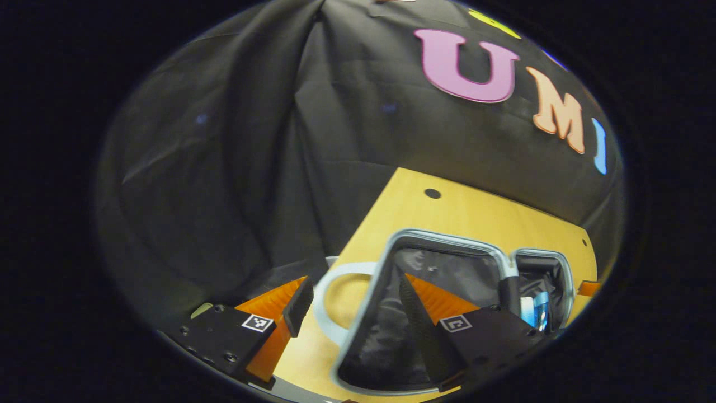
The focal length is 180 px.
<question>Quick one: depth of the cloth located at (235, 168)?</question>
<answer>Its depth is about 17.2 in.</answer>
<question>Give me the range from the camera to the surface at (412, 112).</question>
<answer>18.8 in from the camera.</answer>
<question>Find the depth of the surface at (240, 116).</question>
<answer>Its depth is about 14.6 in.</answer>
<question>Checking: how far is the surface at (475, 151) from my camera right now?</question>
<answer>Looks like 18.2 in.</answer>
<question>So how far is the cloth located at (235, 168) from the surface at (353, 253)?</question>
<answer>~17.5 in</answer>
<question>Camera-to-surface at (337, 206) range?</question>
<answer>It's 32.9 in away.</answer>
